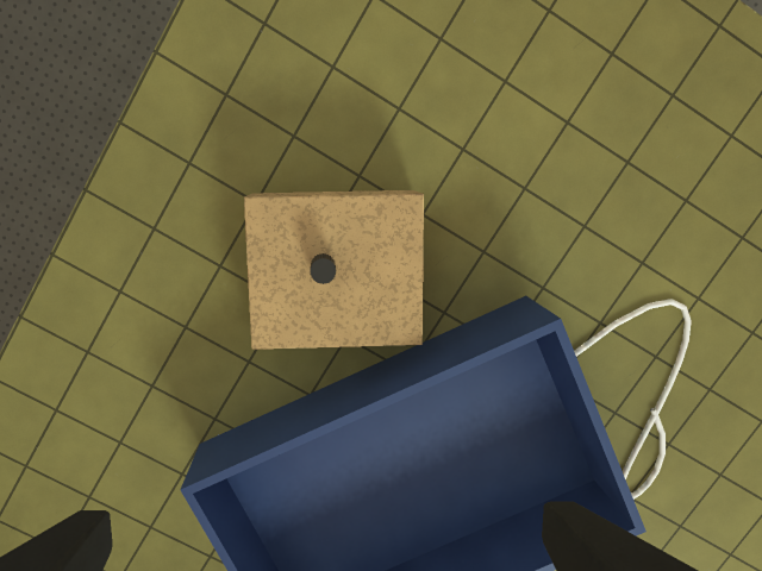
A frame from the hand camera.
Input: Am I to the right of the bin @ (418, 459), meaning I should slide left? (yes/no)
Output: No.
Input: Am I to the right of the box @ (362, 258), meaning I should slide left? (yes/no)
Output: No.
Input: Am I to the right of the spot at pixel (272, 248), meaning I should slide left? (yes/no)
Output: Yes.
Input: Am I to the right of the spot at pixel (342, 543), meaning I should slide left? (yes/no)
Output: No.
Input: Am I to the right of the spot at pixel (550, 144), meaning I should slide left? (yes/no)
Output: No.
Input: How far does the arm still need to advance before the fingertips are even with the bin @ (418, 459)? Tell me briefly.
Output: For the fingertips to be even with the bin @ (418, 459), the arm must advance 34.4 centimetres.
